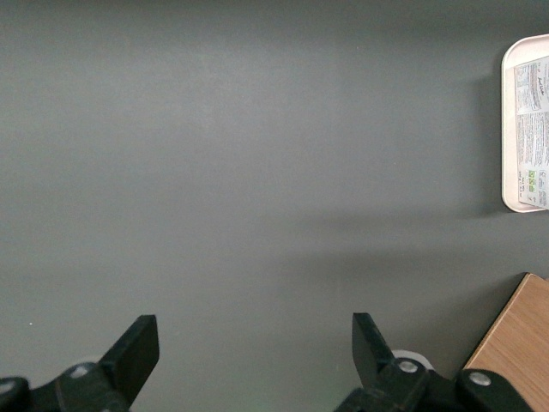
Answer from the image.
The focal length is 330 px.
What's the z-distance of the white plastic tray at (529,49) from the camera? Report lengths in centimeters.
49.7
